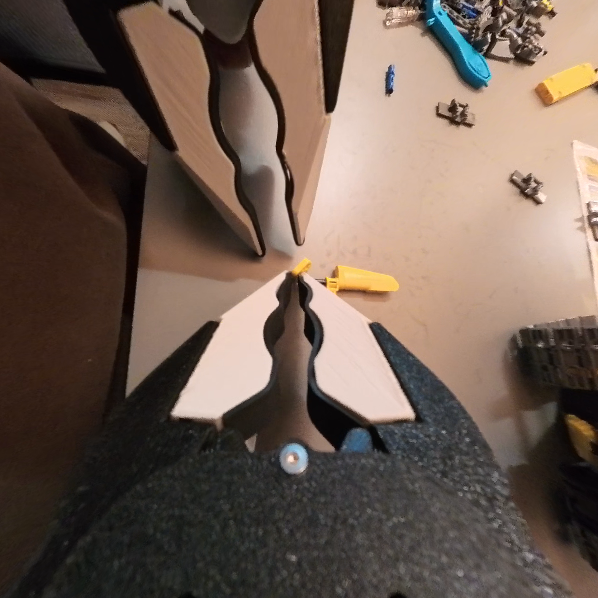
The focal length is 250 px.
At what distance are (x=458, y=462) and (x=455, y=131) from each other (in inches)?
10.37

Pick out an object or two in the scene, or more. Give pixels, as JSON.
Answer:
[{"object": "small yellow pin", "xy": [301, 267]}]

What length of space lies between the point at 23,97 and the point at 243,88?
0.12 metres

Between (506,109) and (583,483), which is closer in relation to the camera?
(583,483)

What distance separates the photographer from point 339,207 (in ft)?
0.58

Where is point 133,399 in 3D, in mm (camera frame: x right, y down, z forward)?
(-45, 27, 68)

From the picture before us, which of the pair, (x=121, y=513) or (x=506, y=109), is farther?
(x=506, y=109)

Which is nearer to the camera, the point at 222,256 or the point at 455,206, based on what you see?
the point at 222,256

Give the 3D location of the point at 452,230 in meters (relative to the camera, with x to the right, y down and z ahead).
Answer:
(0.120, -0.054, 0.197)

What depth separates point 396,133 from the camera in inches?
7.93

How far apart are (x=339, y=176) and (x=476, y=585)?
0.20 meters

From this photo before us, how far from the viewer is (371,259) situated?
0.17 metres

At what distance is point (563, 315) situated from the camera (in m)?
0.21

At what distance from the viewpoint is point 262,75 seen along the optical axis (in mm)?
101

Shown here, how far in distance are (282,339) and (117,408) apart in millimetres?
93

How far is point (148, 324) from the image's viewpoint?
0.441 ft

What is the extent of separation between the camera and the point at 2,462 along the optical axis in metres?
0.08

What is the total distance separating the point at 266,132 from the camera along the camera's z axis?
173 mm
